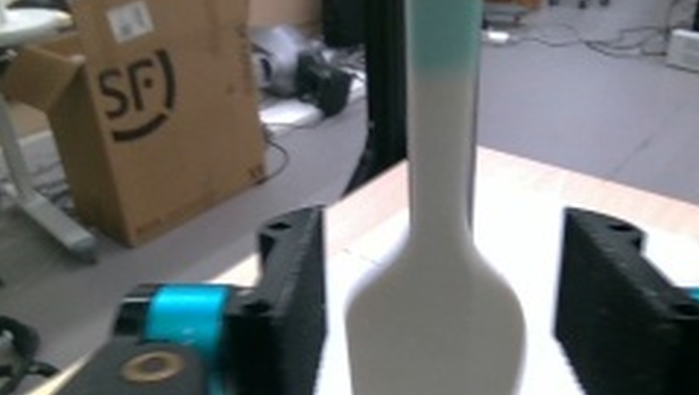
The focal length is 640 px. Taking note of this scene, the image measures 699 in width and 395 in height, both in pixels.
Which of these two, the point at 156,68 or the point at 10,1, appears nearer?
the point at 10,1

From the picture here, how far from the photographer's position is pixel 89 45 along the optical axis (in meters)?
1.538

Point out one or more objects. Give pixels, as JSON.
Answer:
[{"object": "hanging spatula", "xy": [437, 349]}]

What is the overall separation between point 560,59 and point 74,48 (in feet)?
8.121

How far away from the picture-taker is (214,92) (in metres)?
1.880

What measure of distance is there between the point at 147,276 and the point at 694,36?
2720 millimetres

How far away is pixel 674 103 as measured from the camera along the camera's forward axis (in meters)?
2.678

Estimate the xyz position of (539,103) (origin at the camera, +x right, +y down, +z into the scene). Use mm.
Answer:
(832, -406, 2748)

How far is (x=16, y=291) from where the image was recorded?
166.1 cm

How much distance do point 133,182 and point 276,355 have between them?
1.771m

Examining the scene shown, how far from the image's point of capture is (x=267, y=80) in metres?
2.700

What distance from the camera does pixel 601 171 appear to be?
2171 mm

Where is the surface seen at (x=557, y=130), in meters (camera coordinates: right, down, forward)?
(0.826, -0.265, 2.491)

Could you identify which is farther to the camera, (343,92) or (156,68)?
(343,92)

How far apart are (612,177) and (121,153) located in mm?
1550

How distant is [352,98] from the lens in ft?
9.119

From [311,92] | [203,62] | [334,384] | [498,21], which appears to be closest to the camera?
[334,384]

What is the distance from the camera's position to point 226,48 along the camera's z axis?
6.105ft
